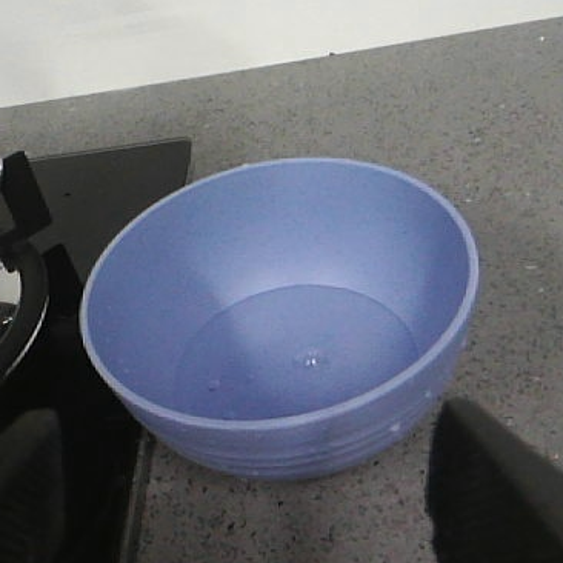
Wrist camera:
The light blue bowl at (274, 319) right or left of gripper?
right
Would 90 millimetres of travel straight ahead put the fingertips short of the light blue bowl at (274, 319)? True or false?
true
